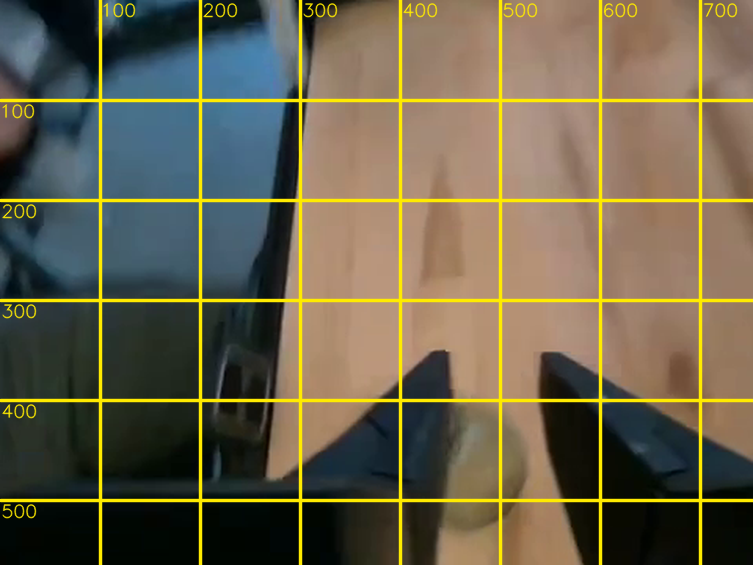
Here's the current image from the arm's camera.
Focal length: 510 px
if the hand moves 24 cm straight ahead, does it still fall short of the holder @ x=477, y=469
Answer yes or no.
no
